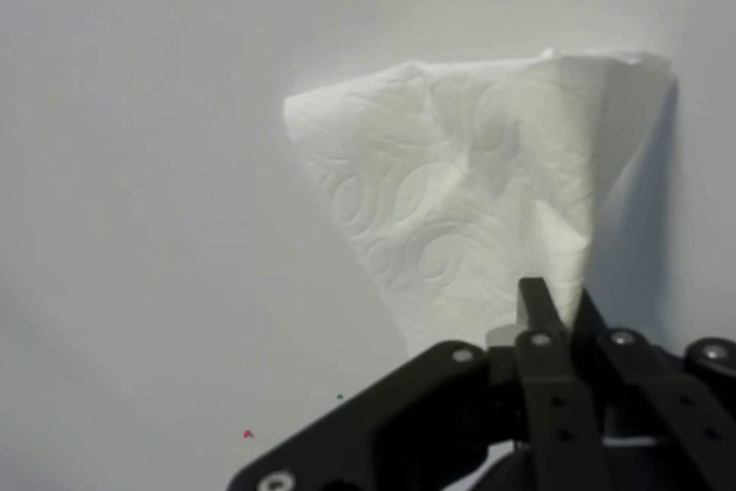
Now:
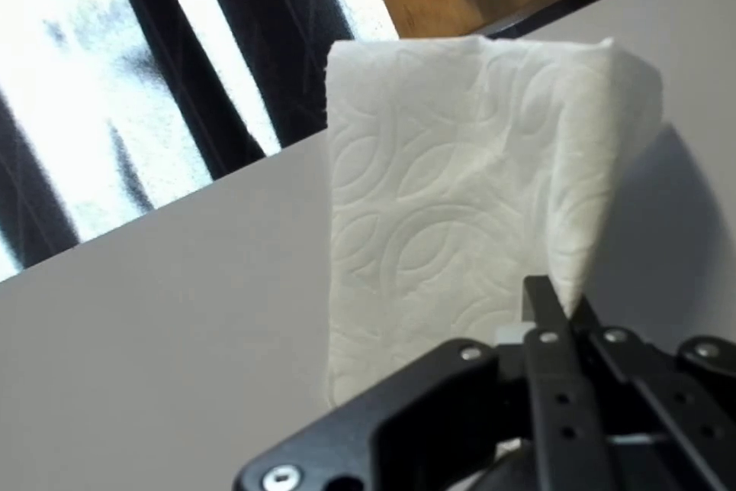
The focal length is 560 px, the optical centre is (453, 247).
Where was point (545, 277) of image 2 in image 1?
moved
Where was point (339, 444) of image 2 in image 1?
on the gripper
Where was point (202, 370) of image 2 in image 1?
out of view
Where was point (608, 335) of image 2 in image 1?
on the gripper
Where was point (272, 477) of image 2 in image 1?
on the gripper
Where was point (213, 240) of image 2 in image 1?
out of view
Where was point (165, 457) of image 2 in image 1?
out of view
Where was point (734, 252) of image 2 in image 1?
out of view
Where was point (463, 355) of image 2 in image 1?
on the gripper
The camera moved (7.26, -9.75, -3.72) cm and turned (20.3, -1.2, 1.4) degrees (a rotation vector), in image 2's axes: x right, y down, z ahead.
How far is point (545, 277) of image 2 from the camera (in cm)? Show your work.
In image 1: it moved, so can't triangulate
Depth ~ 16.4 cm
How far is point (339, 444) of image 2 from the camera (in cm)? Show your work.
In image 1: it moves with the camera, so can't triangulate
Depth ~ 9.4 cm
